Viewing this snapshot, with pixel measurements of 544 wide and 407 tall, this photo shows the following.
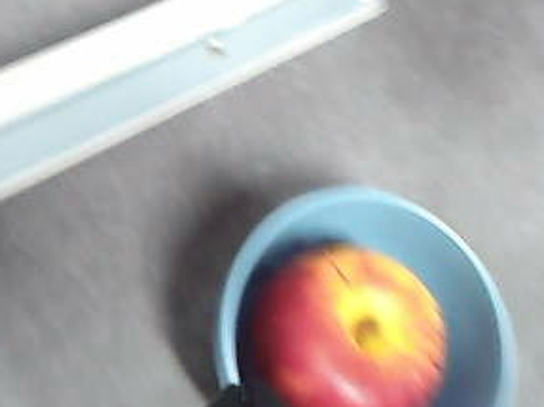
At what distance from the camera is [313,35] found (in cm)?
36.2

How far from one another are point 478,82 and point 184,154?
16.8cm

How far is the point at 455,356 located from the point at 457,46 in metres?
0.173

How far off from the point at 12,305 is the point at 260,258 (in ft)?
0.321

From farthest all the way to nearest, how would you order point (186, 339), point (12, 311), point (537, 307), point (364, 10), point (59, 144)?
point (537, 307)
point (364, 10)
point (186, 339)
point (12, 311)
point (59, 144)

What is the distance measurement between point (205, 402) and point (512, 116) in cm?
22.4

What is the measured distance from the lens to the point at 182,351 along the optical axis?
350 mm

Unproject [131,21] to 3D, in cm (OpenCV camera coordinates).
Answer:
(-5.4, -7.0, 33.5)

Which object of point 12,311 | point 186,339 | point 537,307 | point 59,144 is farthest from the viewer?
point 537,307

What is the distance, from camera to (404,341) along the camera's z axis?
319mm

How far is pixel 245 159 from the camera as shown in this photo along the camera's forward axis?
0.387 m

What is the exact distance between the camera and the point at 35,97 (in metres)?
0.309

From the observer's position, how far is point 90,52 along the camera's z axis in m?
0.323

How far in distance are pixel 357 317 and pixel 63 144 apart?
4.85 inches

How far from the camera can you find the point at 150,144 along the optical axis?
1.217ft

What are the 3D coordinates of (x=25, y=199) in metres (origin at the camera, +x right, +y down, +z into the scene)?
(-0.099, -0.002, 0.343)

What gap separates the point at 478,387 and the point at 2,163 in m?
0.205

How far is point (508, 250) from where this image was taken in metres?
0.428

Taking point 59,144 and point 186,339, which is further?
point 186,339

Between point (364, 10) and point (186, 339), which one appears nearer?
point (186, 339)

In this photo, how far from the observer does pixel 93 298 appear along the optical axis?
342 millimetres

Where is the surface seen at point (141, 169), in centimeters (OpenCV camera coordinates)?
(-5.6, -1.5, 36.6)
